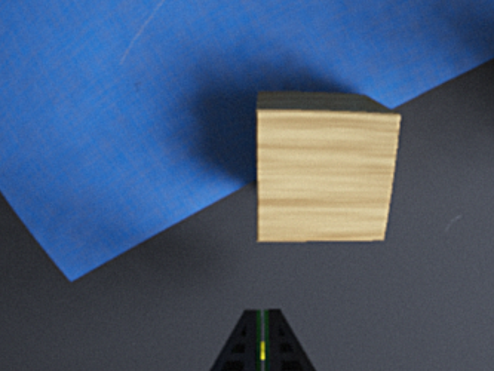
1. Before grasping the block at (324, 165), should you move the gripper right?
yes
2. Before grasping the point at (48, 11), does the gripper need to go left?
yes
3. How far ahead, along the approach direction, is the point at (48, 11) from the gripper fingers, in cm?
2.3 cm
